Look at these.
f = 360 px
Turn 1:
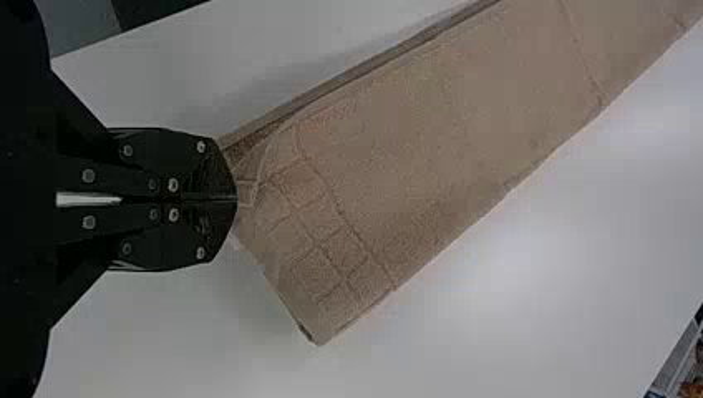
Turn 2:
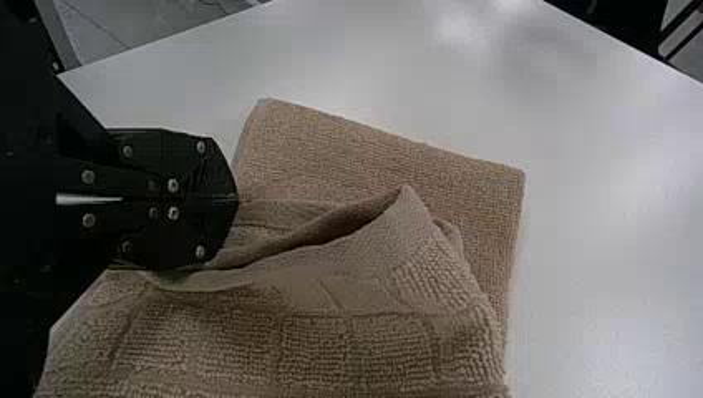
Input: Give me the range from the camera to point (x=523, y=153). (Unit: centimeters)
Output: 30.8 cm
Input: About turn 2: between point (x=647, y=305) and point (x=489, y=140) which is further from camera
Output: point (x=489, y=140)
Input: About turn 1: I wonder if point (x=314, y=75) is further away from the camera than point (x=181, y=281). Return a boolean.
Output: true
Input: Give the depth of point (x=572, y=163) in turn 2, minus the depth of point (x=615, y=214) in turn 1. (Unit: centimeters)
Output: -11.8 cm
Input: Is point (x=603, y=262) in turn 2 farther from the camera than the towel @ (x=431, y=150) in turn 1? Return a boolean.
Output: false
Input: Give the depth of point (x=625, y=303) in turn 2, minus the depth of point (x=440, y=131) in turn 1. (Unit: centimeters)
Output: -7.7 cm
